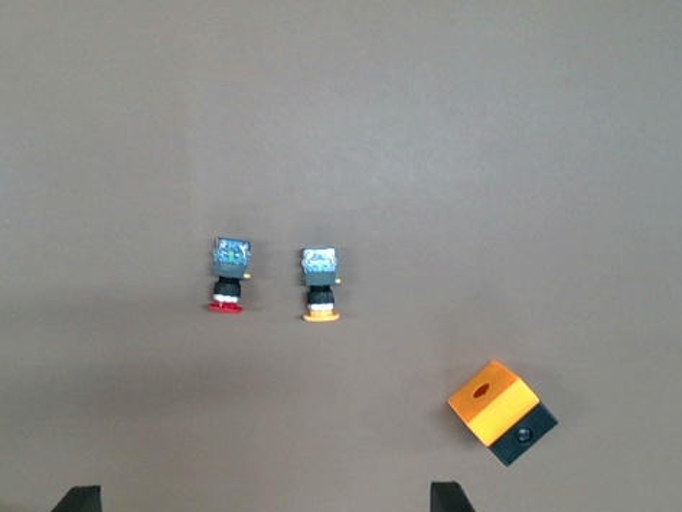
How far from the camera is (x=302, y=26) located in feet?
1.911

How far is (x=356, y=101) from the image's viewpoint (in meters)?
0.594

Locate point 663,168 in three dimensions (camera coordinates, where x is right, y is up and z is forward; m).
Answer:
(0.345, 0.093, 0.626)

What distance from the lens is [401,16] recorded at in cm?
59.0

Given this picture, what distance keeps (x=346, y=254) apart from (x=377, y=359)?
12.2 cm

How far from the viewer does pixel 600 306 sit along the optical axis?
634mm

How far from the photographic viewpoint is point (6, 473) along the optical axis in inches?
23.35

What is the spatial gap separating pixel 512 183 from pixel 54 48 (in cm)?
49.9

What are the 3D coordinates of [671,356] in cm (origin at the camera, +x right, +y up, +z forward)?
(37.1, -11.5, 64.5)

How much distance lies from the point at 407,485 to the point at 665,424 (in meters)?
0.305

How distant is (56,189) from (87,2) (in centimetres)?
19.3

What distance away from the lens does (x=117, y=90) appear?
573 mm

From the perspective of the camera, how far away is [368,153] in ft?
1.967

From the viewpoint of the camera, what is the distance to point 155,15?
56.9 centimetres

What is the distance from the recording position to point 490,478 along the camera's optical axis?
64.1 cm

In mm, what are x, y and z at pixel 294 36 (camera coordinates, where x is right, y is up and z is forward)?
(-48, 224, 583)

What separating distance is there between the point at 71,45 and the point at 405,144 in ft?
1.182

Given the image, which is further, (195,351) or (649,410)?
(649,410)

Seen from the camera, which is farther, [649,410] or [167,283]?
[649,410]

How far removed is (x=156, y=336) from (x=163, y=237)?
11.0 cm

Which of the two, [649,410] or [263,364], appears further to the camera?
[649,410]
